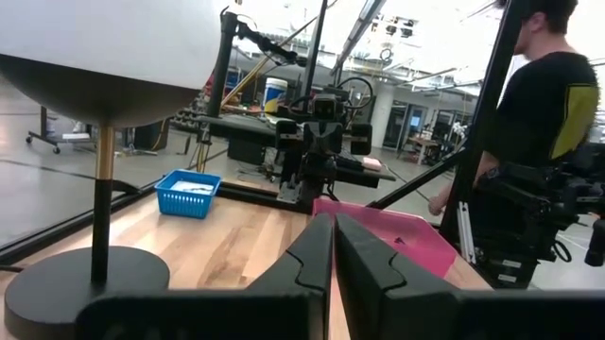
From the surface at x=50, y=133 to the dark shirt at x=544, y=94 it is 377.5 centimetres.
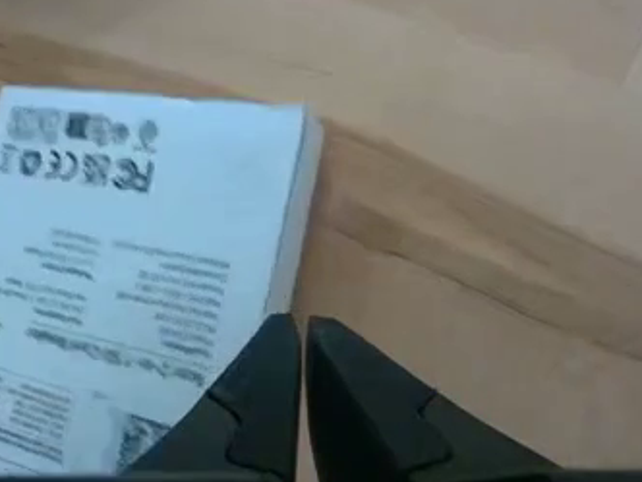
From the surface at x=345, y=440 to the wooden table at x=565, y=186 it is 8.1 centimetres.
